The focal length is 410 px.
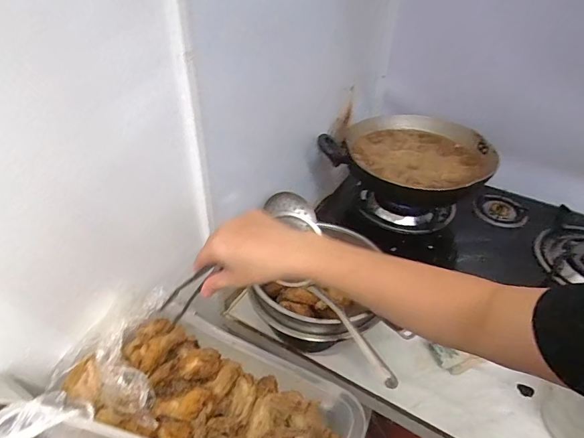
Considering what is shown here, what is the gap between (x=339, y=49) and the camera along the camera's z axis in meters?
0.919

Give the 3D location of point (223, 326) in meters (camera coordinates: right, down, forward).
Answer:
(-0.131, 0.205, 0.777)

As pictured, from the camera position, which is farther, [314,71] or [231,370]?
[314,71]

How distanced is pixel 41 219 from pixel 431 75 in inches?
32.96

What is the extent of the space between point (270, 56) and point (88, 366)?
799 millimetres

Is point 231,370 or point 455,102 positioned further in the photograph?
point 455,102

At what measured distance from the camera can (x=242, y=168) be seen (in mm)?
938

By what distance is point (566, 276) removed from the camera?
2.555ft

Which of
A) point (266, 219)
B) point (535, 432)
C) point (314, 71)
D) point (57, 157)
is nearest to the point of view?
point (266, 219)

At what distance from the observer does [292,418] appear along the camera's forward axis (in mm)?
470

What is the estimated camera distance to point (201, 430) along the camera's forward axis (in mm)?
461

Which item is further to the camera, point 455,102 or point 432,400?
point 455,102

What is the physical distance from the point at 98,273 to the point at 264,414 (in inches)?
11.34

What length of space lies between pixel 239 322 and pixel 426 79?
0.699m

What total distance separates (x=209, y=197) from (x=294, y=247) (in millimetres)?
257

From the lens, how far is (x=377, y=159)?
0.847m

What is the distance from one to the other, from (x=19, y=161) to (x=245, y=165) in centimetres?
50.9

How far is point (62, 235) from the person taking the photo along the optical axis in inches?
20.81

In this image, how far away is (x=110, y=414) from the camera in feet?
1.506

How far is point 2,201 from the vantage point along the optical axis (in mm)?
483

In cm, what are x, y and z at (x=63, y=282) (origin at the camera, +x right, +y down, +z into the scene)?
(-29.9, 8.3, 53.1)

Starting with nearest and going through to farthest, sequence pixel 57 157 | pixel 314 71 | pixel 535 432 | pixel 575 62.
pixel 57 157 → pixel 535 432 → pixel 575 62 → pixel 314 71

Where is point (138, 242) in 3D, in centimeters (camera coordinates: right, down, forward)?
(-21.9, 3.4, 57.9)
